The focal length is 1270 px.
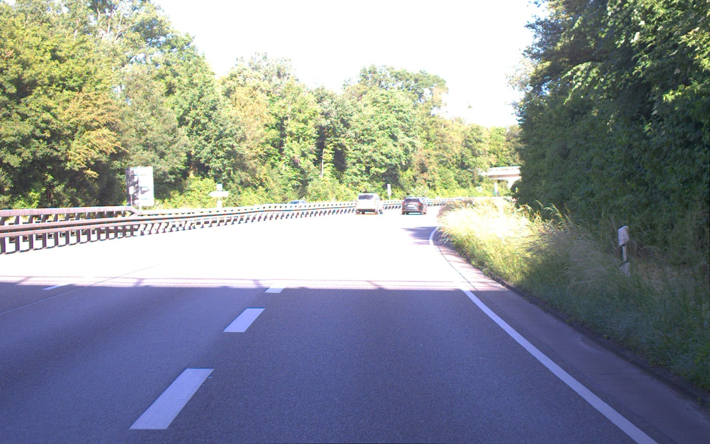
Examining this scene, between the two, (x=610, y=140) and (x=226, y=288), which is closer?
(x=226, y=288)

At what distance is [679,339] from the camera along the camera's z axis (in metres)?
11.3

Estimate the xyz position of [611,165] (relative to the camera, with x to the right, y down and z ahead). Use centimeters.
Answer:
(645, -128, 3156)

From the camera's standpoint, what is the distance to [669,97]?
23.4 m

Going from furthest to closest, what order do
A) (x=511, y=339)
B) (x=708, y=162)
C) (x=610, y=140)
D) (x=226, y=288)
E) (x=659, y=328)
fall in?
(x=610, y=140) > (x=708, y=162) > (x=226, y=288) > (x=511, y=339) > (x=659, y=328)

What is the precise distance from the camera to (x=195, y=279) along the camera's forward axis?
22987 mm

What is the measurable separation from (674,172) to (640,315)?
13.7m

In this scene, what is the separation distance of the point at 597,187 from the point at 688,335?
22965 mm

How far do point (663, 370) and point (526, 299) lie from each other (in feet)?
27.5

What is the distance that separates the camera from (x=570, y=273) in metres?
17.4

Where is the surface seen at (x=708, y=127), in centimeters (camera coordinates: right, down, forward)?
(645, -162, 2298)

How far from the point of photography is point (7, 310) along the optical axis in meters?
16.6

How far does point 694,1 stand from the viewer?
23.8 metres

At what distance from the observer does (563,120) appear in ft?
172

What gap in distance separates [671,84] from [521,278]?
16.4ft

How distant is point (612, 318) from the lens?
1356 cm

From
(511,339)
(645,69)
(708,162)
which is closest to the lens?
(511,339)

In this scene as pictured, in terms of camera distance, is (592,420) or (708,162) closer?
(592,420)

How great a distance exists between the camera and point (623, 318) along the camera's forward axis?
1324 centimetres

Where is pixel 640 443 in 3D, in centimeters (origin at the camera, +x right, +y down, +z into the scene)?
(183, 142, 804)

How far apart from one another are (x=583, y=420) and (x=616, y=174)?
22970mm

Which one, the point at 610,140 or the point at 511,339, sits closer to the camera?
the point at 511,339

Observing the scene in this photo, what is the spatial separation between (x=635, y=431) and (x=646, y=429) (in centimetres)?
12
